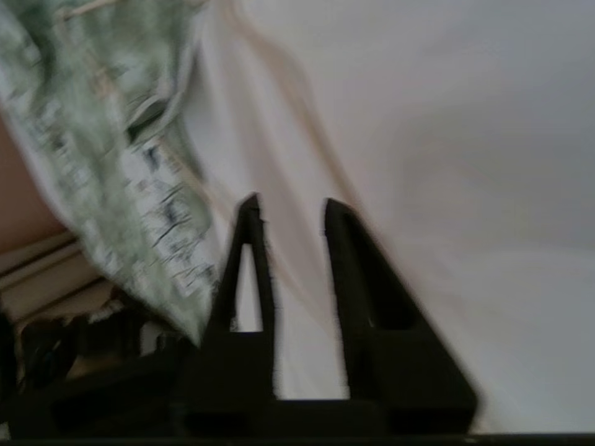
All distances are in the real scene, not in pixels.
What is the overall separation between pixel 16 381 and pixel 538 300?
0.816 meters

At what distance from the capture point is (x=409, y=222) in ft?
0.445

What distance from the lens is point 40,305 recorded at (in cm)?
147.4

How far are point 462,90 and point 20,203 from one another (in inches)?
66.10

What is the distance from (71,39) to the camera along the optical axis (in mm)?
305

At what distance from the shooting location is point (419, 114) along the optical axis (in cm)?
11.8

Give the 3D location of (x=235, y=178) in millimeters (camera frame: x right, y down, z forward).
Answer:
(-34, -24, 211)

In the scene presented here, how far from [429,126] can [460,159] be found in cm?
1.3

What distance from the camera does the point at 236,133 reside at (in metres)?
0.187

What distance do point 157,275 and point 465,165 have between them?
36.9 centimetres

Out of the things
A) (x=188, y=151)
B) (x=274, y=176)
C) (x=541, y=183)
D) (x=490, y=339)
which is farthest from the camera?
(x=188, y=151)

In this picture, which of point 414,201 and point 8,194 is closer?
point 414,201

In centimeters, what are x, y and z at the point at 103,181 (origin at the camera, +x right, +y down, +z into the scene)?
(-22.0, -4.7, 43.3)

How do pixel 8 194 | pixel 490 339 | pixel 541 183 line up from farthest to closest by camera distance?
pixel 8 194, pixel 490 339, pixel 541 183

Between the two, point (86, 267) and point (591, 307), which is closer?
point (591, 307)

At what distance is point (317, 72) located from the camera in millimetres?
135

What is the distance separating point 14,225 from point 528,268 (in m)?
1.729

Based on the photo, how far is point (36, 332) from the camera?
27.79 inches

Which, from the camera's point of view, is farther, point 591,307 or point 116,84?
point 116,84

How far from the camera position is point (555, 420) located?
0.130 m

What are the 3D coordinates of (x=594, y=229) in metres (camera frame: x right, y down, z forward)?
(0.072, 0.002, 0.102)

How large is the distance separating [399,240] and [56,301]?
174.4 centimetres

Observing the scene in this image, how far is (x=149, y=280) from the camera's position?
44.7 cm
